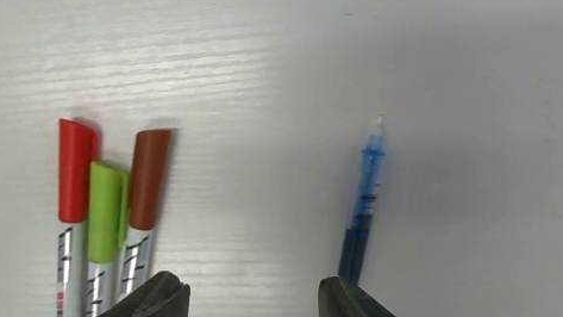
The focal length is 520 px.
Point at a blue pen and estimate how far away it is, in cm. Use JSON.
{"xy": [358, 227], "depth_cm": 20.8}
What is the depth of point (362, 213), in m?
0.206
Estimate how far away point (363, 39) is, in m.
0.196
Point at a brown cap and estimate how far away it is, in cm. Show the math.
Pixel: (152, 143)
Endpoints: (138, 229), (155, 129)
Size in pixels = sqrt((155 - 138)^2 + (229 - 129)^2) = 101 px
True size ≈ 4.1 cm
Distance from the camera = focal length * true size / size in pixels = 520 * 4.1 / 101 = 21.1 cm
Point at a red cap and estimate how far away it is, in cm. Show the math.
Pixel: (79, 138)
Endpoints: (77, 222), (79, 124)
Size in pixels = sqrt((79 - 77)^2 + (222 - 124)^2) = 98 px
True size ≈ 4.0 cm
Distance from the camera = focal length * true size / size in pixels = 520 * 4.0 / 98 = 21.2 cm
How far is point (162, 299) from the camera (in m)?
0.118
